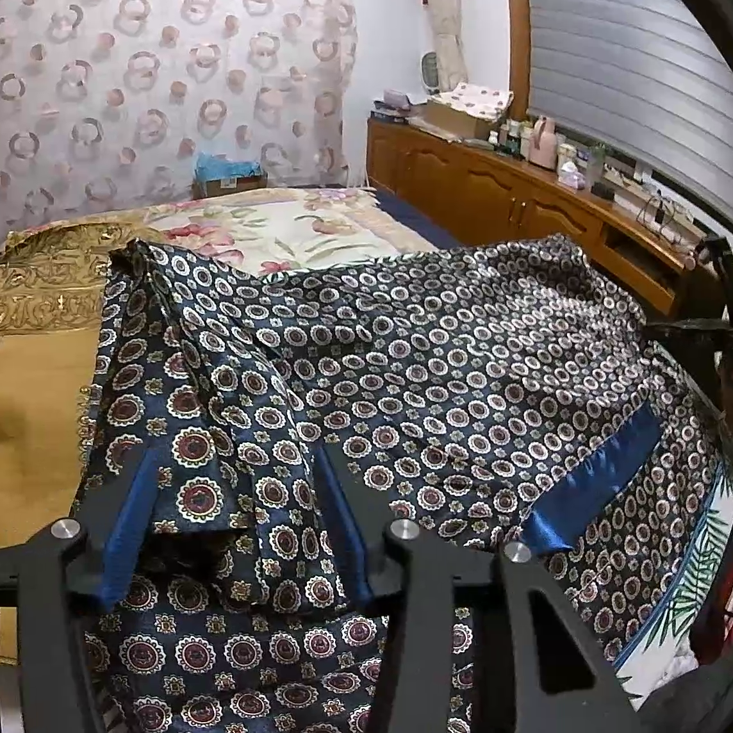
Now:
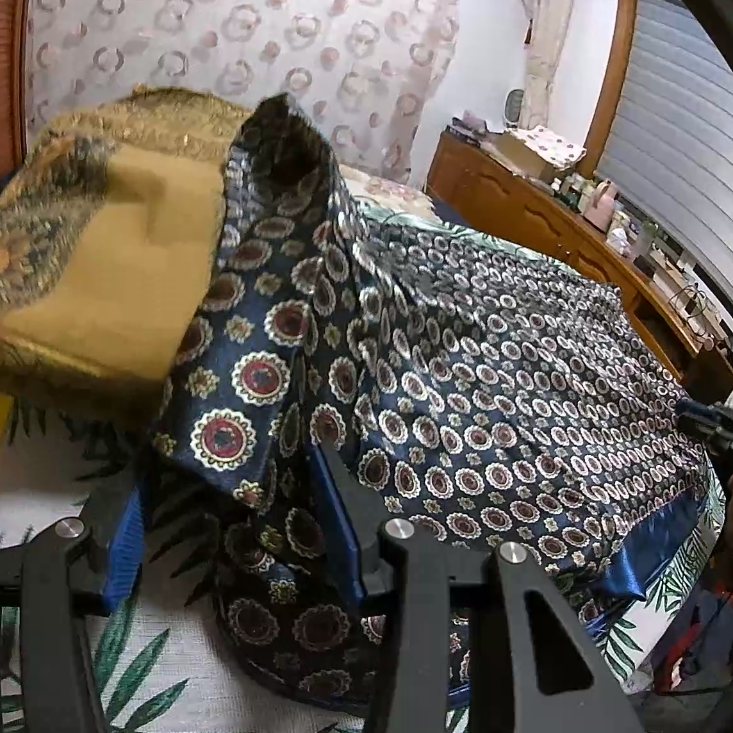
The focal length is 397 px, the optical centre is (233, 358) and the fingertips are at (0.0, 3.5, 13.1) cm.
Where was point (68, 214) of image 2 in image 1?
out of view
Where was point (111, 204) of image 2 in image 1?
out of view
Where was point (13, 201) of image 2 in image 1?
out of view
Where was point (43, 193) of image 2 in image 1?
out of view
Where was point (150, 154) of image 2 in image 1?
[24, 342]
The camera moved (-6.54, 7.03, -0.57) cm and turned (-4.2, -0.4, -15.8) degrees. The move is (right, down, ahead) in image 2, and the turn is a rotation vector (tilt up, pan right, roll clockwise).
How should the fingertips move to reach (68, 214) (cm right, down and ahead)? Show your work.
In image 1: out of view, so can't triangulate
Estimated depth ~ 16.5 cm
Right of the camera ~ -7.7 cm
Down from the camera ~ -6.7 cm
From the fingertips = (right, down, depth) - fingertips = (-7.7, -6.7, 16.5) - (0.0, 3.5, 13.1) = (-7.7, -10.2, 3.4) cm
Would closing now pinch that exact spot? no
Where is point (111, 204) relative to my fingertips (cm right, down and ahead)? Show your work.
In image 1: out of view, so can't triangulate
Estimated depth ~ 17.2 cm
Right of the camera ~ -5.8 cm
Down from the camera ~ -7.4 cm
From the fingertips = (right, down, depth) - fingertips = (-5.8, -7.4, 17.2) - (0.0, 3.5, 13.1) = (-5.8, -10.9, 4.1) cm
Would closing now pinch that exact spot? no
